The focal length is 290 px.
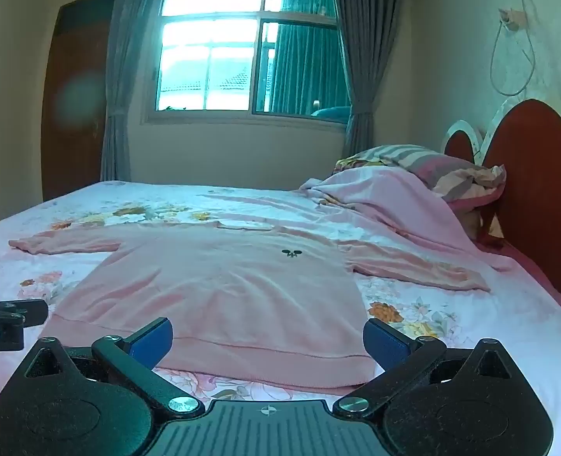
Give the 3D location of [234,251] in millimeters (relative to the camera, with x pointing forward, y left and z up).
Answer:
(627, 100, -50)

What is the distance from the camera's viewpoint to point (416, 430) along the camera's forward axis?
0.042 meters

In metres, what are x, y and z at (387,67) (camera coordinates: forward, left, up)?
(1.900, -0.834, 1.259)

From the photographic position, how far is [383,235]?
0.849 m

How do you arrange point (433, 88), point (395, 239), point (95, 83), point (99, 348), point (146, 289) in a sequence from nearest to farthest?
point (99, 348)
point (146, 289)
point (395, 239)
point (433, 88)
point (95, 83)

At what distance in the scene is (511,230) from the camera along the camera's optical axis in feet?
2.717

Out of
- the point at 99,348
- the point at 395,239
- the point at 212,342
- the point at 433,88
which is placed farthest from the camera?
the point at 433,88

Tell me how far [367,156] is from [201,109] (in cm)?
137.7

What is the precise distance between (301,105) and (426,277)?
1923 mm

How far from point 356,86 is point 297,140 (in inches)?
23.71

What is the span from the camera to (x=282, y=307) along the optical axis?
42.3 cm

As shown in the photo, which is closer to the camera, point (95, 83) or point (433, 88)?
point (433, 88)

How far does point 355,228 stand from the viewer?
0.891m

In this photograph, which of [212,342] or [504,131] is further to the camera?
[504,131]

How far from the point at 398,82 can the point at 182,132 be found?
5.618 ft

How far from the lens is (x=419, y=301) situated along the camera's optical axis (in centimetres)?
49.4

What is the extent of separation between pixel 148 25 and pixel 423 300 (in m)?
2.617

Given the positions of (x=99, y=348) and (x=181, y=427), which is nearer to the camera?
(x=181, y=427)

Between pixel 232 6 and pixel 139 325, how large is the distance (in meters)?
2.530

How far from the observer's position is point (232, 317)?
0.387 meters

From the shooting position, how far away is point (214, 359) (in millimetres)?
308

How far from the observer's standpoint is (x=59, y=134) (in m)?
1.929

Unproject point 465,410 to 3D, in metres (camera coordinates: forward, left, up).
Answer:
(0.044, -0.041, -0.039)
